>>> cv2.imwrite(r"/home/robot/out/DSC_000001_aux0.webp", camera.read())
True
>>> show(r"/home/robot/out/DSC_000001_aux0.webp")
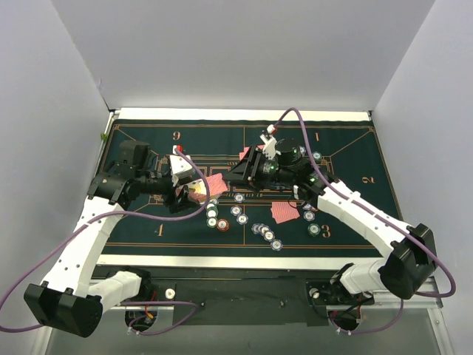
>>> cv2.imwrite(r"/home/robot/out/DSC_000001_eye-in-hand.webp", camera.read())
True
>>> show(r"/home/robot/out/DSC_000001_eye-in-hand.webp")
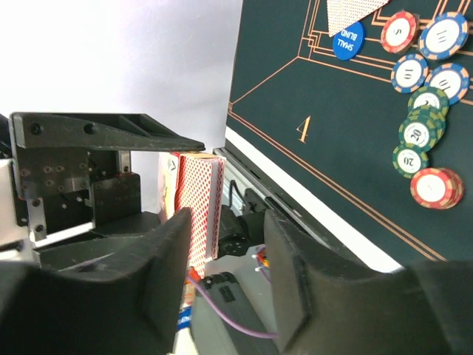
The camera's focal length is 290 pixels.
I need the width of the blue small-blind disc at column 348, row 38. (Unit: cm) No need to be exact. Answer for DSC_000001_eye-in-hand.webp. Something like 4 cm.
